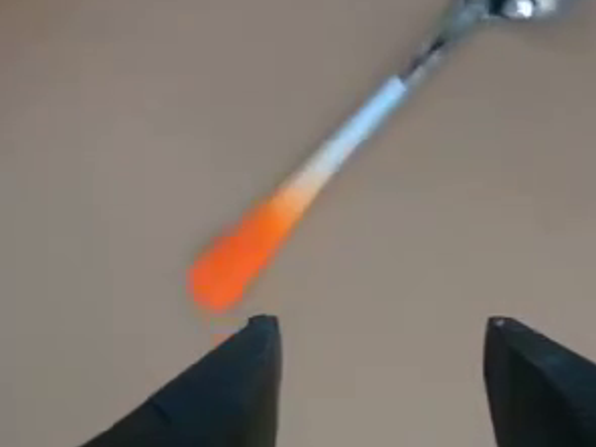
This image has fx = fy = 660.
(1) How far apart are the spoon at (x=380, y=114) and point (x=534, y=146) in real space, point to point? A rough figure will do.
Solution: around 4 cm
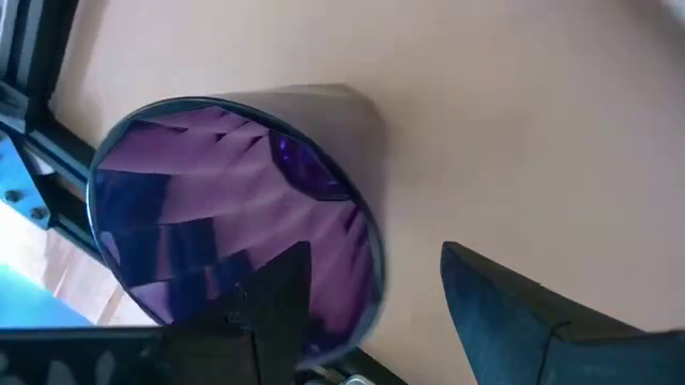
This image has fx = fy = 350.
(2) How far apart are point (x=40, y=75) and point (x=60, y=31) in real space, point to point? A rough figure will do.
Solution: around 4 cm
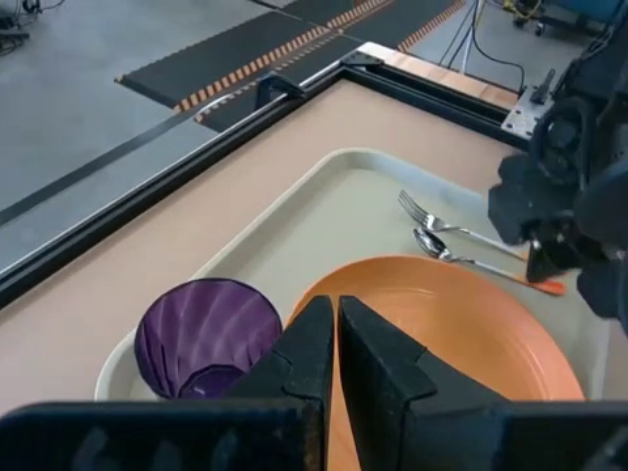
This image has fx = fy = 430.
(3) How far apart are the fork at (x=440, y=224) and point (x=523, y=195) in real space, point to point? A rough figure will do.
Solution: around 20 cm
